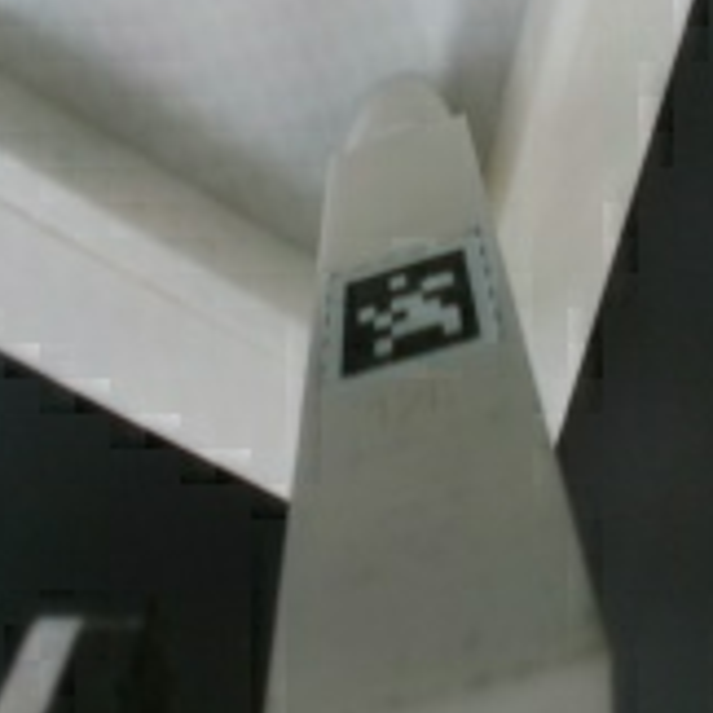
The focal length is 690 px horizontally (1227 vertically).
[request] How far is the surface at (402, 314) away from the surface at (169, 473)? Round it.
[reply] I'd say 12 centimetres.
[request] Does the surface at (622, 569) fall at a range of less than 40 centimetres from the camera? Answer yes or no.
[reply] Yes.
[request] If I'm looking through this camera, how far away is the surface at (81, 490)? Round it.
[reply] I'd estimate 21 centimetres.
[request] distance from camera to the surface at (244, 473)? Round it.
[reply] 17 centimetres, roughly.
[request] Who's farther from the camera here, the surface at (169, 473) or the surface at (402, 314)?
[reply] The surface at (169, 473) is deeper.
